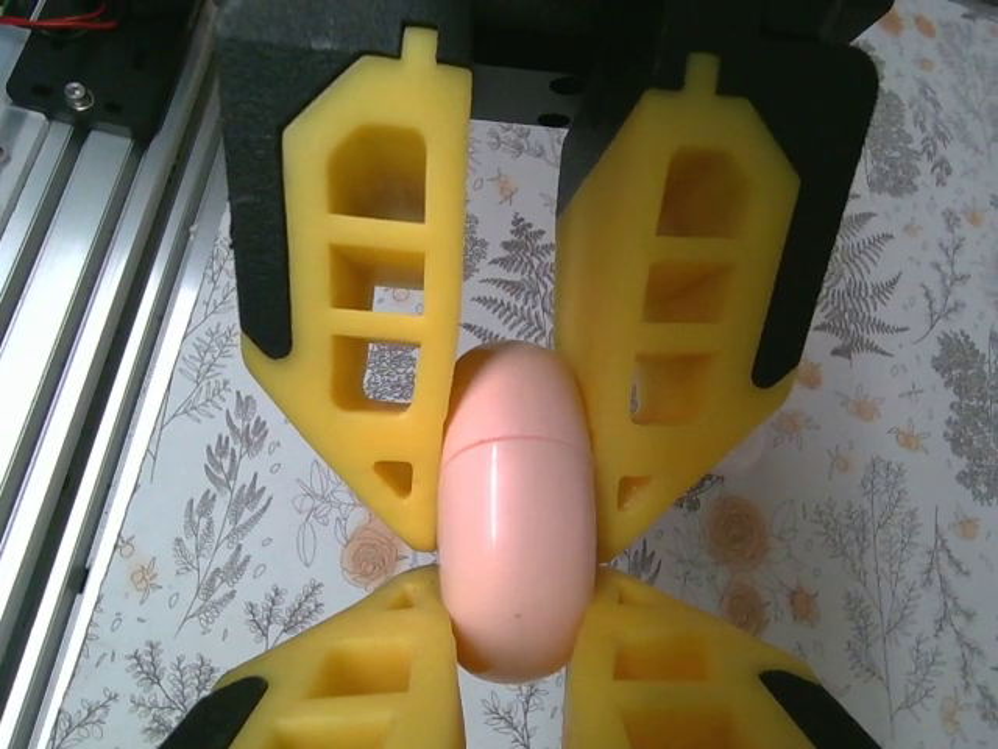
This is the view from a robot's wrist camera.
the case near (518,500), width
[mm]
~19 millimetres
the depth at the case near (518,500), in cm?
~7.1 centimetres
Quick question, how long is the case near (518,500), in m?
~0.043 metres
